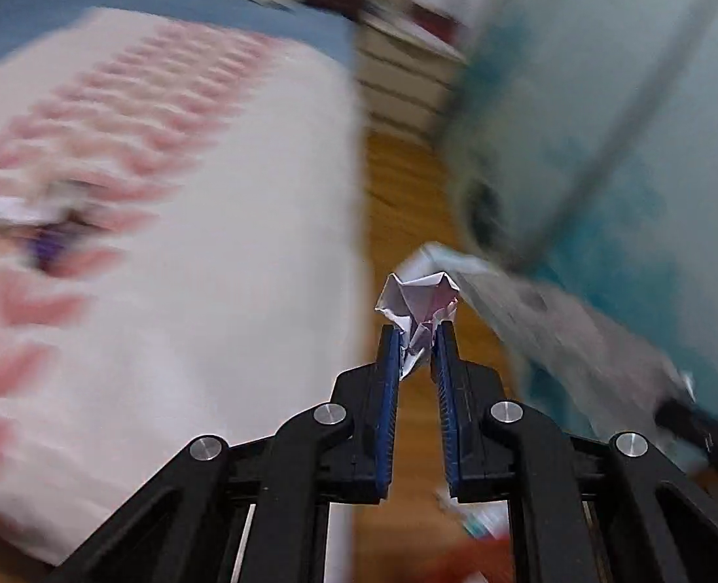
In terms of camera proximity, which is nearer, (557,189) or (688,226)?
(688,226)

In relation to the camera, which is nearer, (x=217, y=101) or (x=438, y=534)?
(x=217, y=101)

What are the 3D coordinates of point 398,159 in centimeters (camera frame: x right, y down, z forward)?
(17.6, -61.4, 180.4)

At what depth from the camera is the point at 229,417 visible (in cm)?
28.0

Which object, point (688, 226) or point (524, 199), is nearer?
point (688, 226)

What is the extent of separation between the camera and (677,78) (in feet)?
2.04

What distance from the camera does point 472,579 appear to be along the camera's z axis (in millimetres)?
626

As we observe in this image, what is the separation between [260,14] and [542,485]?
1.56 meters

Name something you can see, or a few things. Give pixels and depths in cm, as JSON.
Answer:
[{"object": "crumpled paper scrap", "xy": [420, 303], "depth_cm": 13.0}]

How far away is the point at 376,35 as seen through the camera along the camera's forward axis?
1531 mm

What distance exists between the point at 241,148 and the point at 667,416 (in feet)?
1.93

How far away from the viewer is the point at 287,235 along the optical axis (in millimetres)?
451

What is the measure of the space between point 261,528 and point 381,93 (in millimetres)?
1968

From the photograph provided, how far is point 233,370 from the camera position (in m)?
0.31

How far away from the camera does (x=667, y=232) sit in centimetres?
65.8

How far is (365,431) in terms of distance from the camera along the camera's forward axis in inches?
3.26

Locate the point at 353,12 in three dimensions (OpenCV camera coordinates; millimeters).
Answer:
(-68, -1332, 1612)

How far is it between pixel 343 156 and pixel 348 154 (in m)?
0.02
